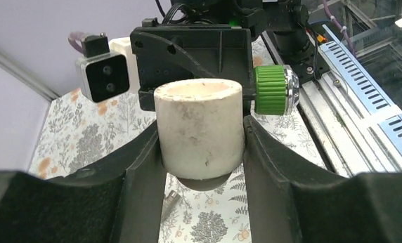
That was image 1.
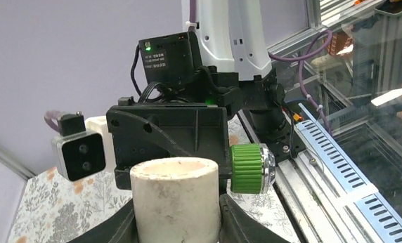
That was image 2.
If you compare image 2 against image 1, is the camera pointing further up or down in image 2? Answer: up
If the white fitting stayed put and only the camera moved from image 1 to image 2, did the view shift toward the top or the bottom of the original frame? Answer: the top
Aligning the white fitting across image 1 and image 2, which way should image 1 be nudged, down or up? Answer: down
